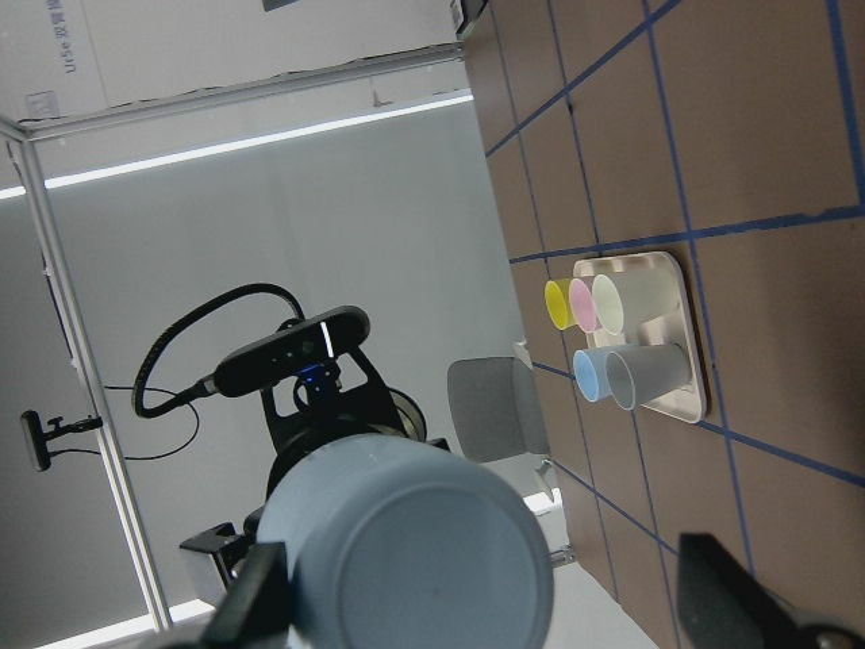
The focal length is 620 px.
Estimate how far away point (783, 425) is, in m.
0.634
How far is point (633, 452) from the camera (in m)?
1.021
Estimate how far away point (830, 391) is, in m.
0.559
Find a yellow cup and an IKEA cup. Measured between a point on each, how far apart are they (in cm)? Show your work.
Yellow cup: pixel (557, 300), depth ~ 95.3 cm
IKEA cup: pixel (644, 372), depth ~ 76.0 cm
Gap in the image plane ~ 11.6 cm
Depth gap = 95.3 - 76.0 = 19.3 cm
Distance = sqrt(gap in the image plane**2 + depth gap**2) = sqrt(11.6**2 + 19.3**2) = 22.5 cm
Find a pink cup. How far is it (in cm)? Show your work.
Location: (584, 311)
Edges: (579, 277), (586, 331)
Size in pixels = sqrt((586 - 579)**2 + (331 - 277)**2) = 54 px
Physical size ~ 7.8 cm
Depth = focal length * physical size / size in pixels = 620 * 7.8 / 54 = 89.6 cm
